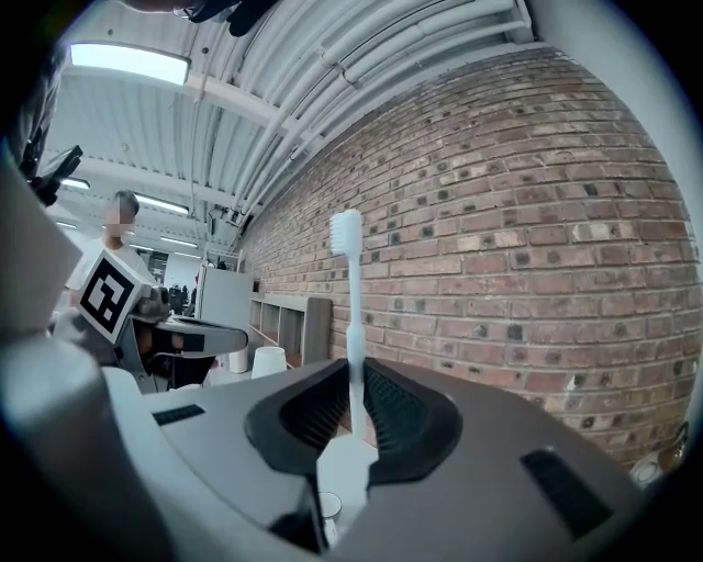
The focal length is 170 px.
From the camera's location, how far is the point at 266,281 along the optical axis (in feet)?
4.81

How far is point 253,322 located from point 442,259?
1382mm

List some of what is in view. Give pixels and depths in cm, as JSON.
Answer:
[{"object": "toothbrush", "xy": [355, 324], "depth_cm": 10.4}]

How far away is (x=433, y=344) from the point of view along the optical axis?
0.43m

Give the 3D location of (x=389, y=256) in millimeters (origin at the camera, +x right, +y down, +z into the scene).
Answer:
(120, -88, 581)

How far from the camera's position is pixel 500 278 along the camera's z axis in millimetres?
340

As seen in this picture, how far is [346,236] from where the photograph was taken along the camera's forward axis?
0.331 ft

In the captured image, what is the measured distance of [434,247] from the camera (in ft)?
1.55

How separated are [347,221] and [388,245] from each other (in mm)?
514

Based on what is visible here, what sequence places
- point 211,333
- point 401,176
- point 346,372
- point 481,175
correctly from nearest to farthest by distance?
point 346,372 → point 211,333 → point 481,175 → point 401,176

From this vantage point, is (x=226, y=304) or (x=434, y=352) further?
(x=226, y=304)

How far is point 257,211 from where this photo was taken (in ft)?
7.98

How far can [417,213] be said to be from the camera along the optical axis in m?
0.52

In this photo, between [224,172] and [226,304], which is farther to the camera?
[224,172]

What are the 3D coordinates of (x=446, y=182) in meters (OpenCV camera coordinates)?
(0.298, -0.323, 0.461)

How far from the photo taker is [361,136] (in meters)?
0.81

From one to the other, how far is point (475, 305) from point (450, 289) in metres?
0.08

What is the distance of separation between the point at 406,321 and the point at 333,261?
0.45 meters
